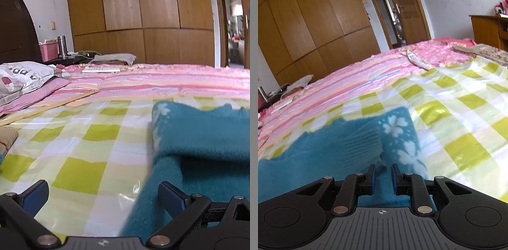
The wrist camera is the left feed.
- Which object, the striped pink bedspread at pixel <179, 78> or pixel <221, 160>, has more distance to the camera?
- Looks like the striped pink bedspread at pixel <179, 78>.
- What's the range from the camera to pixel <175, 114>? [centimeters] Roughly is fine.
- 27 centimeters, roughly.
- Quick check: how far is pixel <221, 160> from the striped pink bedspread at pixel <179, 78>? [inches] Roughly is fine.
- approx 24 inches
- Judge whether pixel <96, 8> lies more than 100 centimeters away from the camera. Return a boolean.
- True
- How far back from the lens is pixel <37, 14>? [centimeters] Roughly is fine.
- About 137 centimeters from the camera.
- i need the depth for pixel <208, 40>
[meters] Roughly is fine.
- Maybe 1.91 meters.
